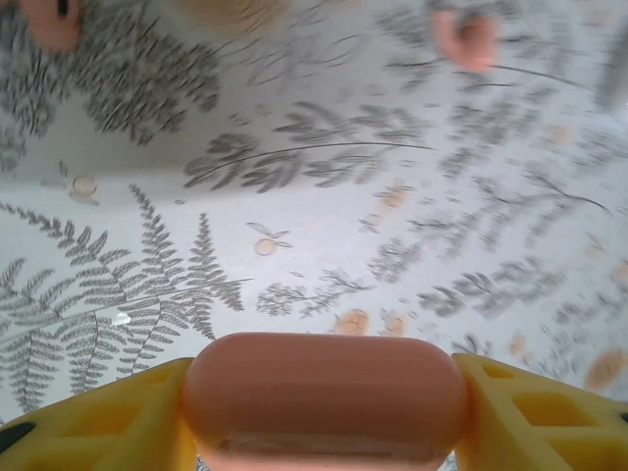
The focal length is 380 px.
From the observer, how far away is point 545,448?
0.178 feet

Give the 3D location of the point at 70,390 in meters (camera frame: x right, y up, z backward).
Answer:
(-0.108, -0.067, -0.165)

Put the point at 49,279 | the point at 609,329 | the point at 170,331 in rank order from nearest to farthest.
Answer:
the point at 49,279, the point at 170,331, the point at 609,329

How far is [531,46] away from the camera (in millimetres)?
176

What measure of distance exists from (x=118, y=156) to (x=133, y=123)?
14 millimetres

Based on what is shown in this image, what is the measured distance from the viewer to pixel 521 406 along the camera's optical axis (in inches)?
2.70

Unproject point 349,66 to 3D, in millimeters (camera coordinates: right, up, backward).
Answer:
(13, 69, -154)

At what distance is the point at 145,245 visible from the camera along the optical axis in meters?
0.154

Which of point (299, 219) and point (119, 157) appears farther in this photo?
point (299, 219)

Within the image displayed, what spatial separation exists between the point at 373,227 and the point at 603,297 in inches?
7.66

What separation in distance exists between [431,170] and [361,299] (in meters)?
0.073

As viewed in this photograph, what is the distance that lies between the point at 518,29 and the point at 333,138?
10.0 centimetres

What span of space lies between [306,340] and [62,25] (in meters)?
0.118

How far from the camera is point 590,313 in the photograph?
26.3cm

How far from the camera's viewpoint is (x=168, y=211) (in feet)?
0.498

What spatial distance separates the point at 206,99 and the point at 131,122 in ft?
0.091

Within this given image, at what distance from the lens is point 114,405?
0.229 feet

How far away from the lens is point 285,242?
17.2cm

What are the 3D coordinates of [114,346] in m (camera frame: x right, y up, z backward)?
(-0.088, -0.048, -0.165)

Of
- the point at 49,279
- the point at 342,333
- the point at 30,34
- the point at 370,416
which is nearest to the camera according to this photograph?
the point at 370,416

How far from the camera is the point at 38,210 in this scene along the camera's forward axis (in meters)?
0.137

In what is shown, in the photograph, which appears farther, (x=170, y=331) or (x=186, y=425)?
(x=170, y=331)

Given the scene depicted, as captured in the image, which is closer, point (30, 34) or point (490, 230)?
point (30, 34)
